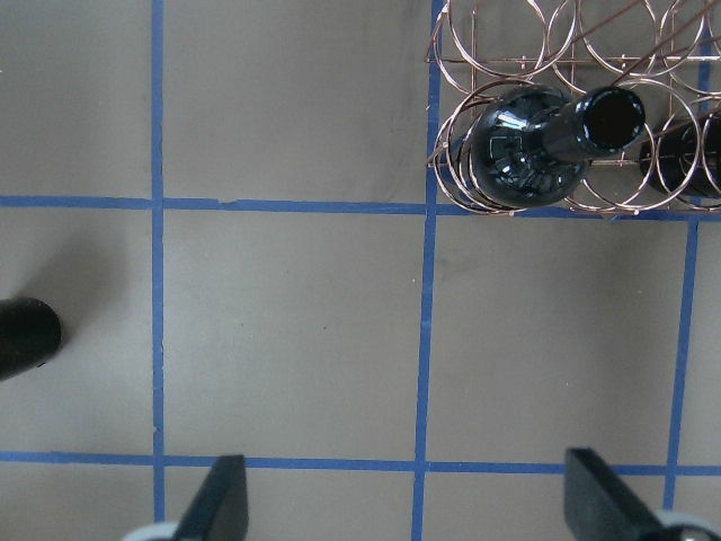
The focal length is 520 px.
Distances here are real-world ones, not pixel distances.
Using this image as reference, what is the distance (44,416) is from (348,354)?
0.290 m

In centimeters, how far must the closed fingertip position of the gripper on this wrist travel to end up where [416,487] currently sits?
36.3

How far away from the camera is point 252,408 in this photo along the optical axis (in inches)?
18.99

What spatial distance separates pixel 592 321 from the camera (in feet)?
1.561

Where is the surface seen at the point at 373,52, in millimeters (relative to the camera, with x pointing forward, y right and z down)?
(453, 5, -187)

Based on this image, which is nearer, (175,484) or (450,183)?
(450,183)

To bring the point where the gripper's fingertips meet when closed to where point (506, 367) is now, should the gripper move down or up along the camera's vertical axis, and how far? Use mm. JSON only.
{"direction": "down", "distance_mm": 33}

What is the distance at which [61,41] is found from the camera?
0.451 meters

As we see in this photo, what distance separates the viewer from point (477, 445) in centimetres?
48.6

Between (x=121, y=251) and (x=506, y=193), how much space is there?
13.59 inches

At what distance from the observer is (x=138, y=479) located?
488mm

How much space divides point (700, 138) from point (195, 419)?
1.534 feet

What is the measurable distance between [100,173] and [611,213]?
1.497ft

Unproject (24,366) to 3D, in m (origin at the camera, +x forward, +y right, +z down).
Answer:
(0.421, -0.279, 0.081)

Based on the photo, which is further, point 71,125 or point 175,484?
point 175,484

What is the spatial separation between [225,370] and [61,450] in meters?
0.175

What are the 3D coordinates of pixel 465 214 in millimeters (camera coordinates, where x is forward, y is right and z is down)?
(466, 88, -47)

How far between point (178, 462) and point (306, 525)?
135 mm

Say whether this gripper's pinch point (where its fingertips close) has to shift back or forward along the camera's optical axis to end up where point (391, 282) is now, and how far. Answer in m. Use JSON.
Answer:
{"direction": "forward", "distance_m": 0.312}

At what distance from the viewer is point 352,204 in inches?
18.31

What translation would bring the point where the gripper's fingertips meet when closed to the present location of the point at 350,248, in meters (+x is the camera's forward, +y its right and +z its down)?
(0.309, -0.026, -0.077)

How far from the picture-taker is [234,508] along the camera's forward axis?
132 mm

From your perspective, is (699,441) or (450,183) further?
(699,441)

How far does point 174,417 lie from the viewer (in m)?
0.483

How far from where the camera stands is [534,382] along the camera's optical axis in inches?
18.93
